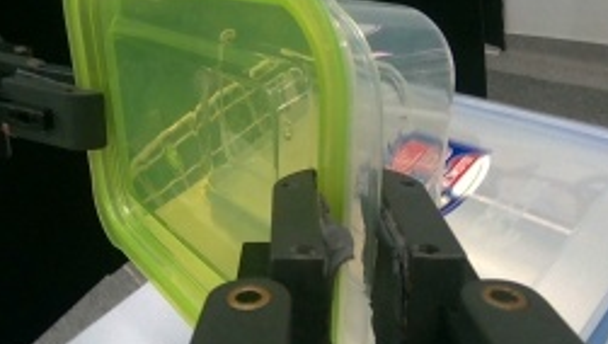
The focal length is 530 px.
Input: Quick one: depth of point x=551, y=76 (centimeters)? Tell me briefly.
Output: Measured from the camera, point x=551, y=76 is 174.8cm away.
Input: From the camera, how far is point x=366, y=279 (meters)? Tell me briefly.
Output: The range from the camera to point x=366, y=279 is 0.096m.
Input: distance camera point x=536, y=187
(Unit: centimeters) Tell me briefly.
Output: The camera sees point x=536, y=187 at a depth of 20.6cm.
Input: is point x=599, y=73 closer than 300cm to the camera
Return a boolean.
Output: True
